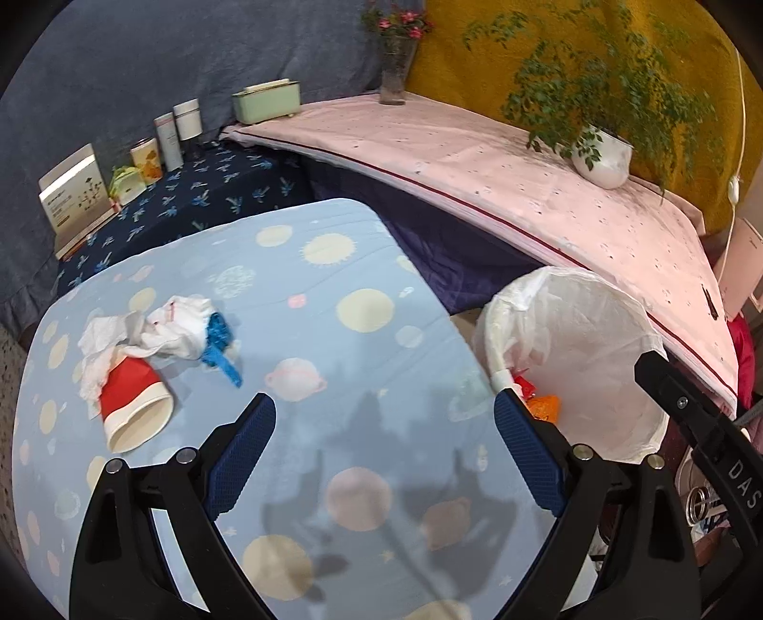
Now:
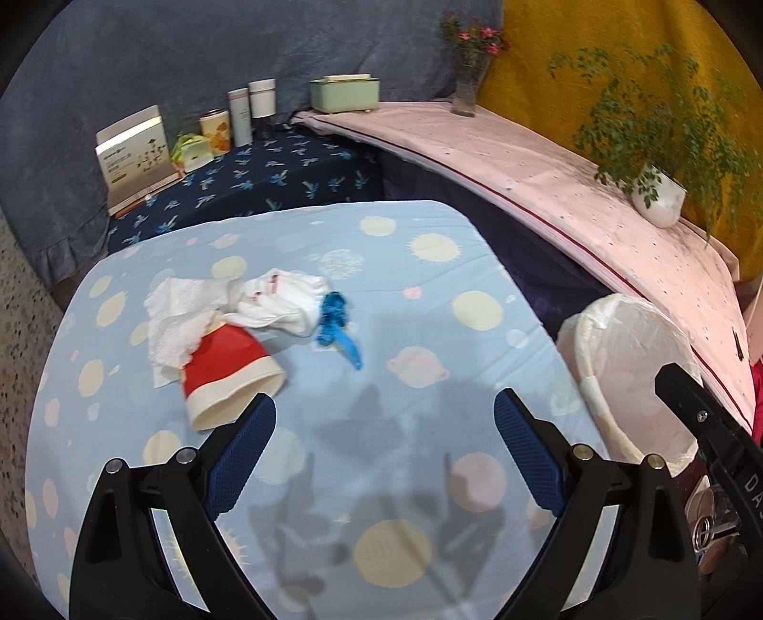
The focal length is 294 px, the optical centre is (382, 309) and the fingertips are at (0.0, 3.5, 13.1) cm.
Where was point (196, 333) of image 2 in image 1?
[104, 368]
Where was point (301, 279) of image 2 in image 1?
[192, 304]
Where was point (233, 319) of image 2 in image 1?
[129, 351]
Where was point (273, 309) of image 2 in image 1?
[168, 337]
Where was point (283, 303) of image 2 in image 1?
[176, 330]
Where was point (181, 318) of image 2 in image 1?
[97, 355]
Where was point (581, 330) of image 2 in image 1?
[491, 317]
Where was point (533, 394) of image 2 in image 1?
[428, 397]
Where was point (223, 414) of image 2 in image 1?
[125, 436]
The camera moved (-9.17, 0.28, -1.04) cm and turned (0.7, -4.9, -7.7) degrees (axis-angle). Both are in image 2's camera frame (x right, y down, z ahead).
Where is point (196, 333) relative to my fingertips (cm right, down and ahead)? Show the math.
Match in image 1: (104, 368)
Lens distortion: too large to triangulate
Depth ≈ 20.4 cm
Right of the camera ≈ -15.2 cm
Down from the camera ≈ 2.0 cm
Offset = (right, down, depth) - fingertips = (-15.2, 2.0, 20.4) - (0.0, 3.5, 13.1) = (-15.2, -1.5, 7.3) cm
Between the fingers? no
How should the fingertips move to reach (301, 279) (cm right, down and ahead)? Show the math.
Match in image 1: (192, 304)
Lens distortion: too large to triangulate
Depth ≈ 28.6 cm
Right of the camera ≈ -8.1 cm
Down from the camera ≈ -3.0 cm
Offset = (right, down, depth) - fingertips = (-8.1, -3.0, 28.6) - (0.0, 3.5, 13.1) = (-8.1, -6.5, 15.5) cm
Between the fingers? no
